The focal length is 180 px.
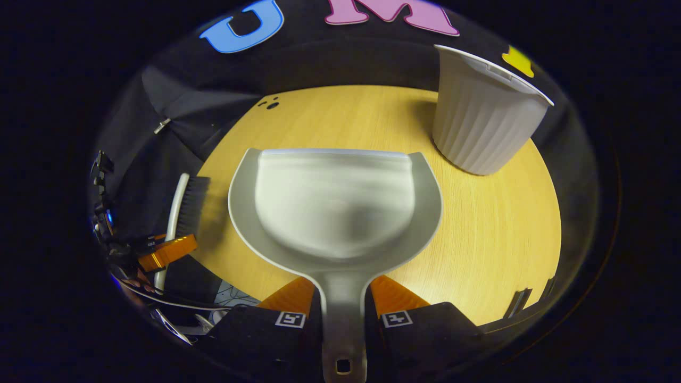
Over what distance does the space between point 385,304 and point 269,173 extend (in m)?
0.179

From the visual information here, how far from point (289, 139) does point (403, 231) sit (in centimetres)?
28.3

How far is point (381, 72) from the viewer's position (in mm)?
326

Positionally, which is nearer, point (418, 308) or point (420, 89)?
point (418, 308)

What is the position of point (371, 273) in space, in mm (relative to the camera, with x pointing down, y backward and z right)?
(65, -113, 22)

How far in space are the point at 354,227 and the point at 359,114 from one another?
26.9cm

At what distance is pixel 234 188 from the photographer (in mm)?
140

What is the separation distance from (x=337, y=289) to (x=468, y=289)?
179mm

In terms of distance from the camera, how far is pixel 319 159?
0.569 ft

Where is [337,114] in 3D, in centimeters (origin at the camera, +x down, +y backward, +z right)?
(-19.6, -32.3, -0.9)

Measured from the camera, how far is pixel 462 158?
19.1cm

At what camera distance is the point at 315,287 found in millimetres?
105

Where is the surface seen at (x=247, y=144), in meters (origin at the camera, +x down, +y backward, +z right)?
(-0.136, -0.337, -0.220)

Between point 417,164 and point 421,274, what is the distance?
14.3 centimetres

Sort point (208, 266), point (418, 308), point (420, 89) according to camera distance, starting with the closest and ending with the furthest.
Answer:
point (418, 308) < point (208, 266) < point (420, 89)

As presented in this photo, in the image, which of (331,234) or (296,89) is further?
(296,89)

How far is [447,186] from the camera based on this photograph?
20.8 centimetres

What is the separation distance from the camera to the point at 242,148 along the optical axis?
1.095ft

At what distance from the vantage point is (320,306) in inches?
3.25

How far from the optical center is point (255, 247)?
11.6 centimetres

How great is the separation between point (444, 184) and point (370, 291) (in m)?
0.193

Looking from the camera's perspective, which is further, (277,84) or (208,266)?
(277,84)

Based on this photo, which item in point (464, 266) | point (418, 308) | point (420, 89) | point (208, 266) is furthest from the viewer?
point (420, 89)
